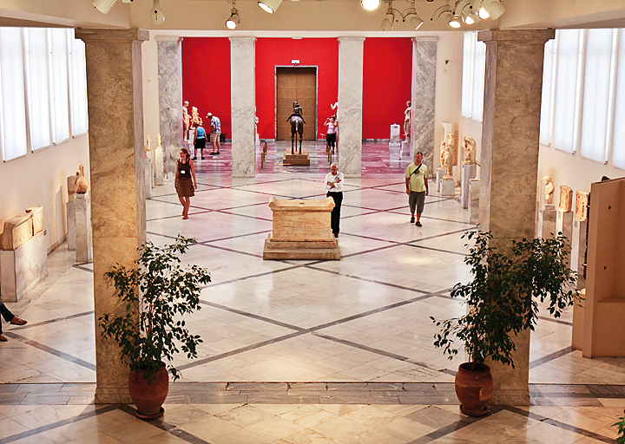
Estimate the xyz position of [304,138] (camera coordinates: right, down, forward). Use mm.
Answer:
(-377, -3826, 35688)

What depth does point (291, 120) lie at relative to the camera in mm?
27703

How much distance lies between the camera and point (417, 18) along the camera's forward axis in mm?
7102

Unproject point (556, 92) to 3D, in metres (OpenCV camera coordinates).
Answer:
(4.42, -2.35, 14.12)

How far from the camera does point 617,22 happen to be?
7.18 m

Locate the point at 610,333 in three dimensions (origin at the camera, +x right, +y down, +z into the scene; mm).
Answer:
(3363, 1258, 8812)

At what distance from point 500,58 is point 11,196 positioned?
25.4 feet

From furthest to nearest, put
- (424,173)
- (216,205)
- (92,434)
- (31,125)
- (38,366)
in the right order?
1. (216,205)
2. (424,173)
3. (31,125)
4. (38,366)
5. (92,434)

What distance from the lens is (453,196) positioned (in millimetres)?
20031

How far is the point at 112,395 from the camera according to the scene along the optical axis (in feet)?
24.6

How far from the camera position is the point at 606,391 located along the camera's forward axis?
7867 millimetres

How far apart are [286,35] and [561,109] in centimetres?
818

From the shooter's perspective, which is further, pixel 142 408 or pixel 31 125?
pixel 31 125

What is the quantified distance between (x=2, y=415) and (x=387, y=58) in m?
28.8

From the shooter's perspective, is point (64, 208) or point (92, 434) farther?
point (64, 208)

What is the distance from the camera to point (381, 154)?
30078 mm

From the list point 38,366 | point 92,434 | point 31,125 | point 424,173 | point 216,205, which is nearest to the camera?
point 92,434

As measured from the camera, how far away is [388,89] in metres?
34.3

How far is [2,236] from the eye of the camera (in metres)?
10.7

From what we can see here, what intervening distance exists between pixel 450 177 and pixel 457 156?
2626mm

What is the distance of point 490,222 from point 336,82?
27.9 m

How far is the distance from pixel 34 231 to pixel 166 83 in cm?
1221
